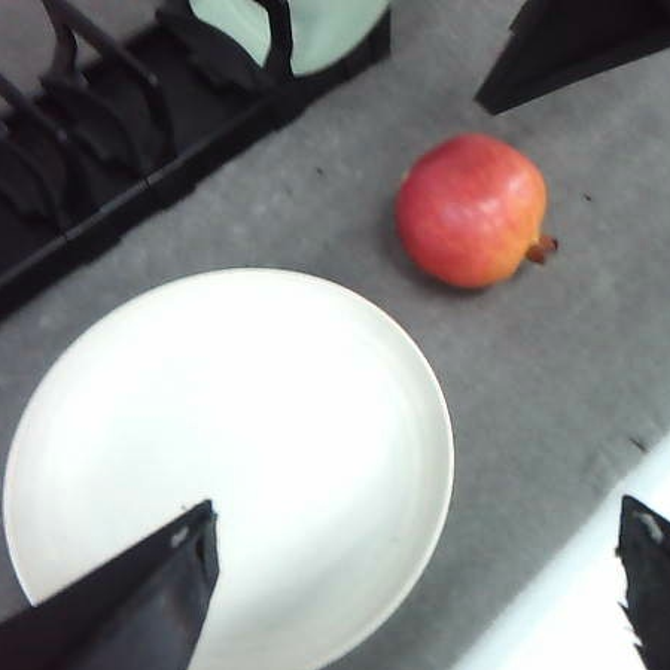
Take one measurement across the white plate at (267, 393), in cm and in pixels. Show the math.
True span ~ 20.2 cm
Opposite edges: (55, 364), (414, 582)
Apparent span = sqrt((414 - 55)**2 + (582 - 364)**2) = 420 px
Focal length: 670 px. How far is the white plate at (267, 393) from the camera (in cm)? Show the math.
Depth = focal length * true span / apparent span = 670 * 20.2 / 420 = 32.2 cm
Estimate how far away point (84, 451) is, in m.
0.328
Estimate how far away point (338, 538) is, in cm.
32.1
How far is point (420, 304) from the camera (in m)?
0.386
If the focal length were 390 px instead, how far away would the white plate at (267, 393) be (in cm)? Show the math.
Depth = focal length * true span / apparent span = 390 * 20.2 / 420 = 18.8 cm
